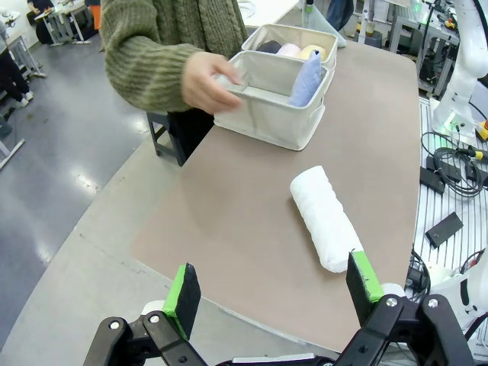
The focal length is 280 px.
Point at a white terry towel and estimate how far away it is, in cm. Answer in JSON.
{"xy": [334, 236], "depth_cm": 49.2}
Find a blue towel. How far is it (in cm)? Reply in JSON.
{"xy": [309, 78], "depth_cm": 65.8}
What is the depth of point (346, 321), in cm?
46.1
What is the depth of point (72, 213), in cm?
171.7
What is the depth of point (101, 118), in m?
2.317
